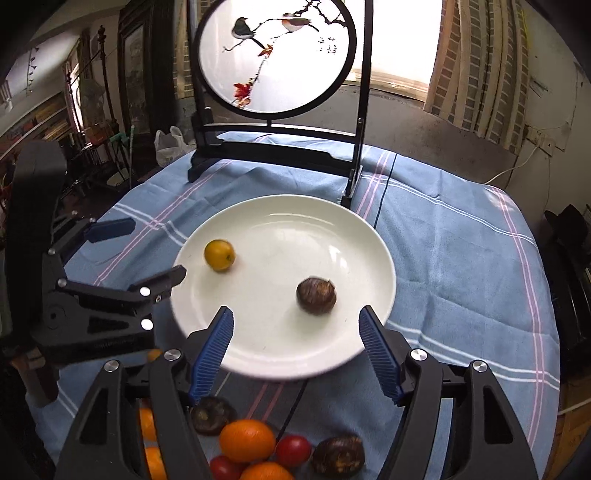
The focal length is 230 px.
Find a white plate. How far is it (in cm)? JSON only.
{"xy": [286, 239], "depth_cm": 30.9}
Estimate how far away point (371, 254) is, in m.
0.27
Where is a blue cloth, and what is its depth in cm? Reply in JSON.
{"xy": [472, 295], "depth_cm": 24.4}
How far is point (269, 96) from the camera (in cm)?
33.5
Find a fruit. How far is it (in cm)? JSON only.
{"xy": [220, 255], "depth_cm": 25.0}
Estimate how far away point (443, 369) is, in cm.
6.3
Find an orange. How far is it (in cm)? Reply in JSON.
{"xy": [245, 440], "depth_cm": 12.1}
